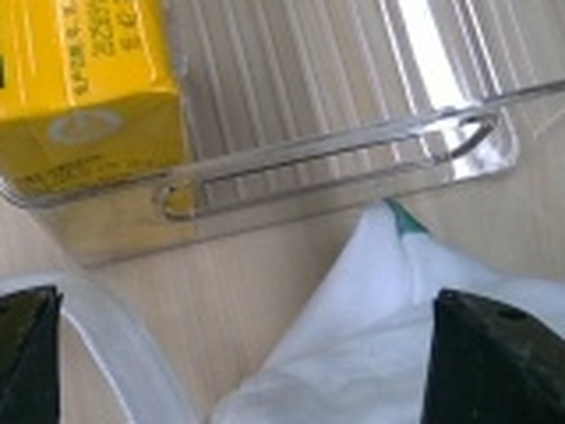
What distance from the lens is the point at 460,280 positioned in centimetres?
22.2

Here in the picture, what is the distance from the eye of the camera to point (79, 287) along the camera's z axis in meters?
0.193

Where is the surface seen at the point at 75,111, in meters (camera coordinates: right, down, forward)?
(-0.038, -0.018, 0.139)

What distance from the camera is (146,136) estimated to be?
0.155m

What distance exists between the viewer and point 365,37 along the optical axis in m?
0.271

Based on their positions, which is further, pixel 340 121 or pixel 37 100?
pixel 340 121

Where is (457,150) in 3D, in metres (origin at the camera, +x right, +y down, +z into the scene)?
(0.055, -0.019, 0.261)

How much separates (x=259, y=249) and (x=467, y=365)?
157 mm

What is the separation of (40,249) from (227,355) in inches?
2.75

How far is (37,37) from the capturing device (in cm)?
13.9

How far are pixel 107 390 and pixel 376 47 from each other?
0.144 meters

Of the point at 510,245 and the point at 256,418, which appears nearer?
the point at 256,418

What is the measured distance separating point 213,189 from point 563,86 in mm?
108

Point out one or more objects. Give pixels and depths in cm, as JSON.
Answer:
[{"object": "carton", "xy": [65, 12], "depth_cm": 14.1}]

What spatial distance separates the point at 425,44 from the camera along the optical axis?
27.2 centimetres

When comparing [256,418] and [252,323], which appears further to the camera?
[252,323]

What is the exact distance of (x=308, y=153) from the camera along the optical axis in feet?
0.592

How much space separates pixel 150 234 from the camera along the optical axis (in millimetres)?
223
